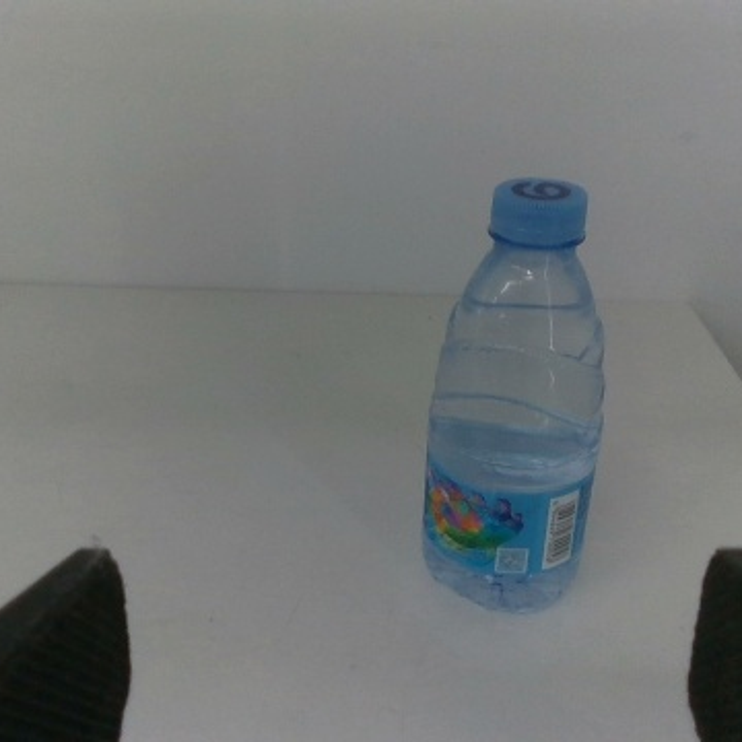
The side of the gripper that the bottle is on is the right.
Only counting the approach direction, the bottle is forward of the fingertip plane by 20.4 centimeters.
